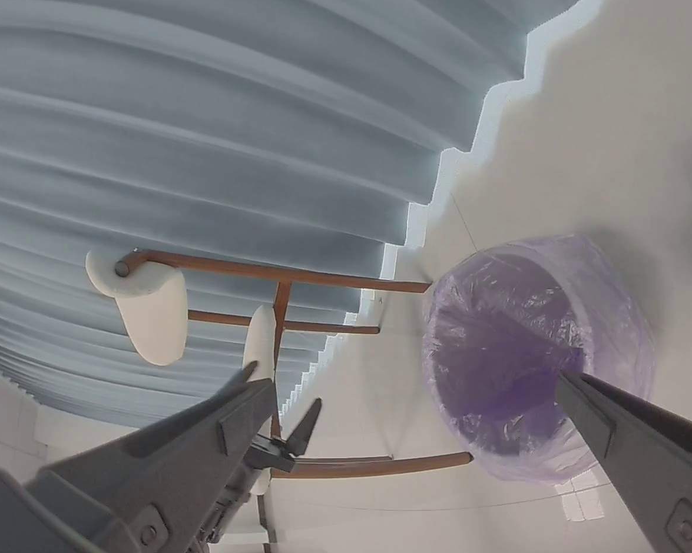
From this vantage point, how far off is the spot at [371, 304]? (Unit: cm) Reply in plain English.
In camera coordinates, the spot at [371, 304] has a depth of 116.3 cm.
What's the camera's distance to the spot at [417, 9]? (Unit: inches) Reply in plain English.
The estimated depth of the spot at [417, 9] from the camera is 16.5 in.
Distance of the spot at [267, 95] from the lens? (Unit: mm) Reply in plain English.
Measured from the camera, the spot at [267, 95] is 624 mm away.
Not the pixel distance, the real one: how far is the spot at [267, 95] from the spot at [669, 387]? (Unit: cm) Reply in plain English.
A string stretched from the spot at [267, 95] to the spot at [669, 387] would measure 90.3 cm.
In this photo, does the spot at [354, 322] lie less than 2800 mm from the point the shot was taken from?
yes
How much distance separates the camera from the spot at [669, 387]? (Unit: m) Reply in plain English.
The spot at [669, 387] is at a depth of 0.246 m.
